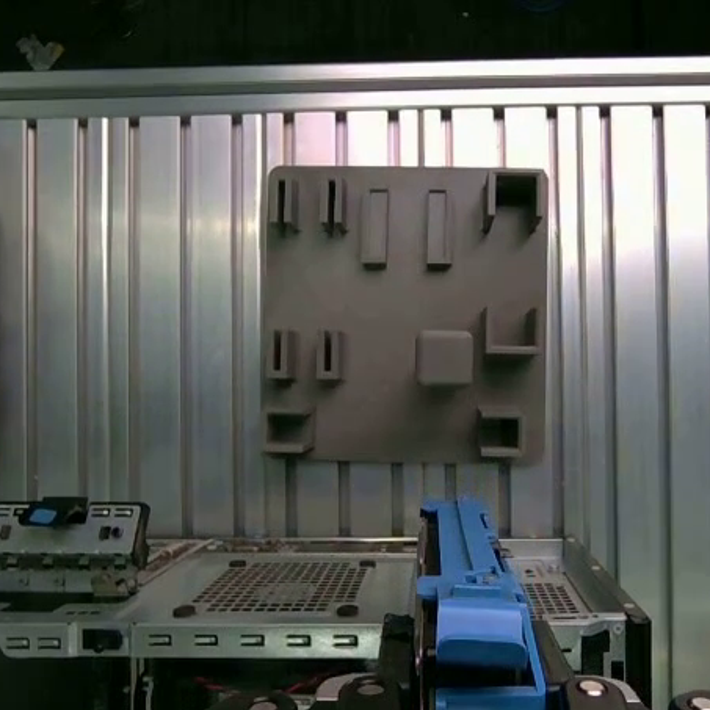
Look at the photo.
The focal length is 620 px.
> Before I do anything, I need to know how wide the grey fixture plate at (406, 297) is. Measure in mm. No need to be exact.
203 millimetres.
> Estimate the distance from the camera to the grey fixture plate at (406, 297). Measure in mm. No need to be exact.
452 millimetres.
